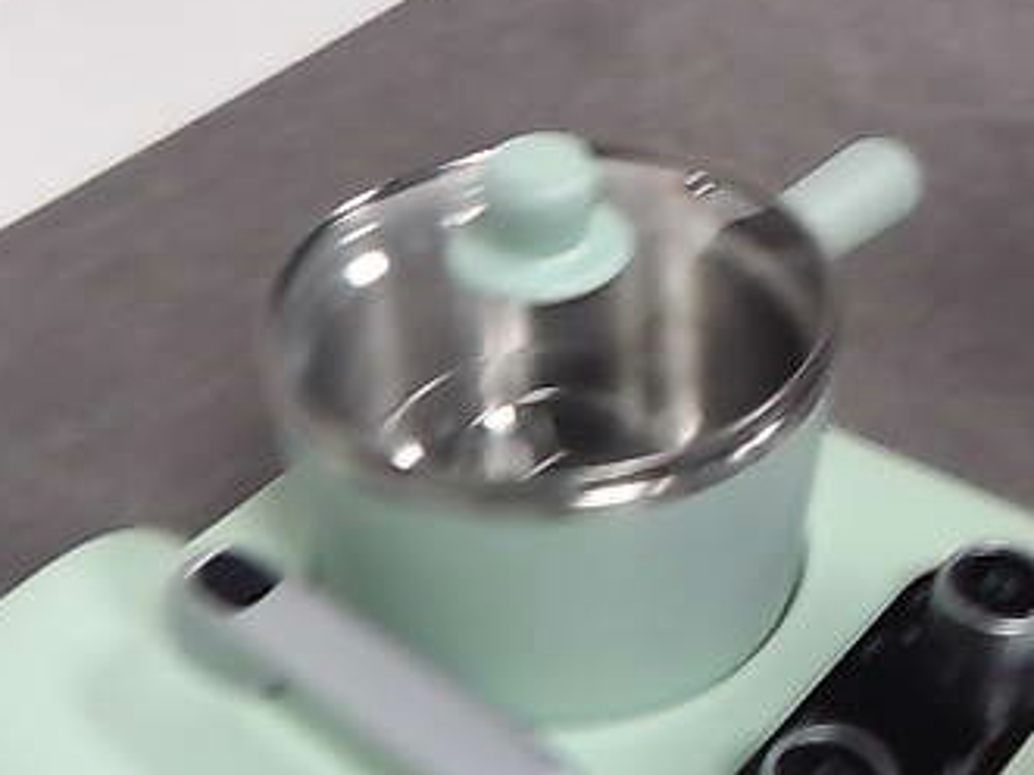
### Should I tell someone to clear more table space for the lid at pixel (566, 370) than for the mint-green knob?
yes

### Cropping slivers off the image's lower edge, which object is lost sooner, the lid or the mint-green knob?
the lid

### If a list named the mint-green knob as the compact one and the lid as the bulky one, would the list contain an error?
no

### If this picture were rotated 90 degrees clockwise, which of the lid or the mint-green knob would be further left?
the lid

